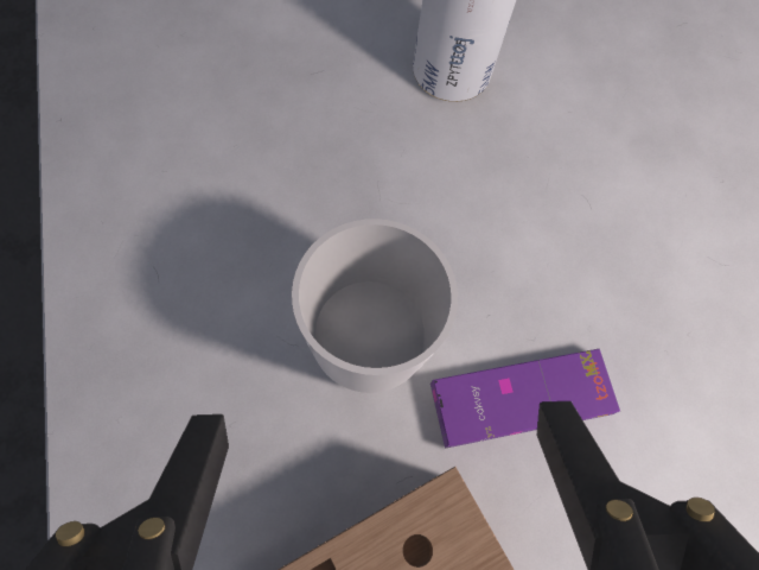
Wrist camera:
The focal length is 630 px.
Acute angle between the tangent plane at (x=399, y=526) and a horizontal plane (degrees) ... 0
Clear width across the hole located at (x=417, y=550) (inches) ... 0.5
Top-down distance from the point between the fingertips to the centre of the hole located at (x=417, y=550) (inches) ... 1.6
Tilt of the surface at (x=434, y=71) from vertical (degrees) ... 0
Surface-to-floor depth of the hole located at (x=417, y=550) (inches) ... 0.4
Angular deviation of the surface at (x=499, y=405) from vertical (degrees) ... 90
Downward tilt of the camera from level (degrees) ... 69
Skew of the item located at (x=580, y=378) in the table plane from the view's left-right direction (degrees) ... 11
